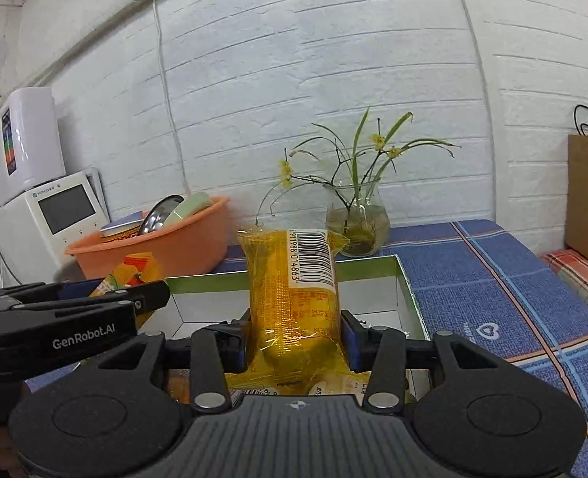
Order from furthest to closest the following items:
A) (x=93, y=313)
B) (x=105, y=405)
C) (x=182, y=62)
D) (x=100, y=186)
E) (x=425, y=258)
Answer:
(x=100, y=186), (x=182, y=62), (x=425, y=258), (x=93, y=313), (x=105, y=405)

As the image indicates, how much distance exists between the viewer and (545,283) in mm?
269

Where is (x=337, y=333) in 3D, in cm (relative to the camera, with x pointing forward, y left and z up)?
(11.5, -1.8, -3.9)

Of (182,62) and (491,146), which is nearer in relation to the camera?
(491,146)

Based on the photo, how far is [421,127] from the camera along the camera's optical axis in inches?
19.51

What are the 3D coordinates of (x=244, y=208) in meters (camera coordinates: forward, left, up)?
(0.636, 0.108, 0.066)

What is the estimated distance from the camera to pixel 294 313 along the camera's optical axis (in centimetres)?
11.6

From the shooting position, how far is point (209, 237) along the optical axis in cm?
50.5

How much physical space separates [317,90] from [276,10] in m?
0.200

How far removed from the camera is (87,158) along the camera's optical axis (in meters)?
0.685

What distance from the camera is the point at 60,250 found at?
0.543 metres

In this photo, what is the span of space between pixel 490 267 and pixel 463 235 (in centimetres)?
13.4

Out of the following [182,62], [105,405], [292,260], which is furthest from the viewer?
[182,62]

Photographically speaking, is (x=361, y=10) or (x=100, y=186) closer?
(x=361, y=10)

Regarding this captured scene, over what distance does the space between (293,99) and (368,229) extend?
0.957ft

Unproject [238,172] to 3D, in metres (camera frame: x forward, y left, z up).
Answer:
(0.610, 0.117, 0.141)

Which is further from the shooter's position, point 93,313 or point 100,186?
point 100,186

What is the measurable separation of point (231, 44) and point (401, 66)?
34.4cm

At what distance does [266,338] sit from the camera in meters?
0.112

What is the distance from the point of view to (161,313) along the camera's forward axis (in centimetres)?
32.7

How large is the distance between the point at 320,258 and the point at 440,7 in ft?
1.955

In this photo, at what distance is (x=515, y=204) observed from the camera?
1.615 feet

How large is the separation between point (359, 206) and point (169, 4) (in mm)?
652
